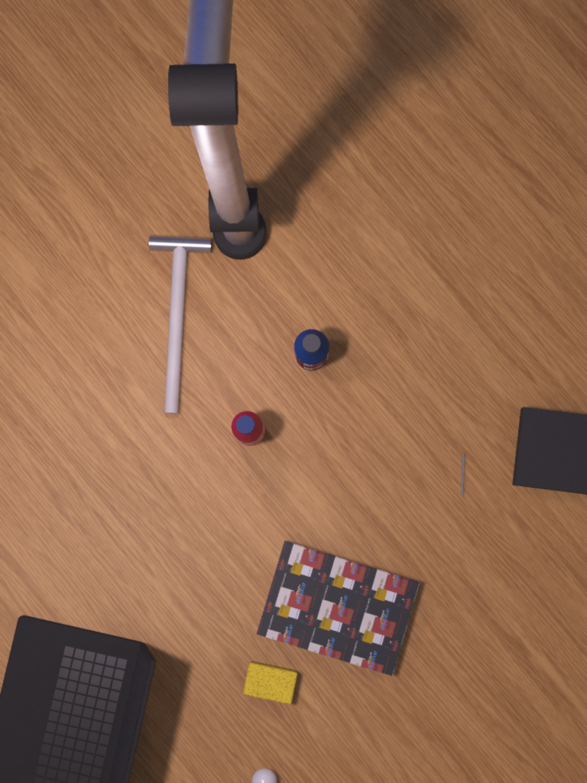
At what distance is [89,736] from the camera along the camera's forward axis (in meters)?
2.325

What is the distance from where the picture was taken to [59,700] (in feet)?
7.651

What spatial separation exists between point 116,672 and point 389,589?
0.497 meters

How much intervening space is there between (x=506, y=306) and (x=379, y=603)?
573mm

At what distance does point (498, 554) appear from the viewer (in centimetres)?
235.4

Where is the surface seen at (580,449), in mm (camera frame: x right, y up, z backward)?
(500, -102, -2333)

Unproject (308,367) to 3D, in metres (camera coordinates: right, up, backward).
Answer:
(0.026, 0.042, -2.339)

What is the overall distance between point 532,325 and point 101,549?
0.862 meters

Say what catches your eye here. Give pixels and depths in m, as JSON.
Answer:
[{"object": "laptop", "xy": [72, 704], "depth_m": 2.330}, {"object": "bottle", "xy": [248, 428], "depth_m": 2.212}]

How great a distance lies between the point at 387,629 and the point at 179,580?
0.375 meters

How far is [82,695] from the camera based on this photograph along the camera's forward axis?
2331 millimetres

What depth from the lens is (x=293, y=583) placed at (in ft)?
7.622

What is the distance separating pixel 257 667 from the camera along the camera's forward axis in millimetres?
2310

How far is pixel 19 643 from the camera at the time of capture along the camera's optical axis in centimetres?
234.2

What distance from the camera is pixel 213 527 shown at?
93.19 inches
